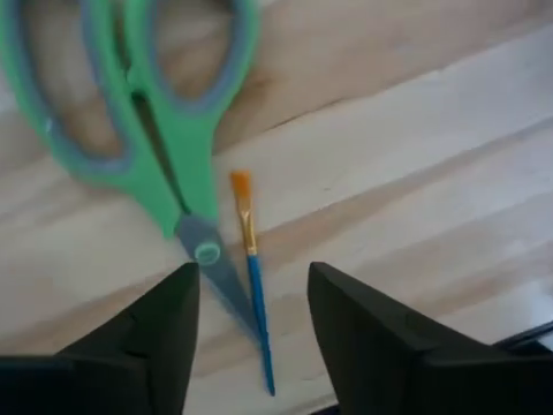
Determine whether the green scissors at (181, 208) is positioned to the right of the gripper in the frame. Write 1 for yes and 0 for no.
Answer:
0
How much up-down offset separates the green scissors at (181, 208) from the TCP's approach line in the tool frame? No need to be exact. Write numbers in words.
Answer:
up by seven millimetres
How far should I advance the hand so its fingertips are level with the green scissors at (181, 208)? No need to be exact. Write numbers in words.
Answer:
thirty-nine millimetres
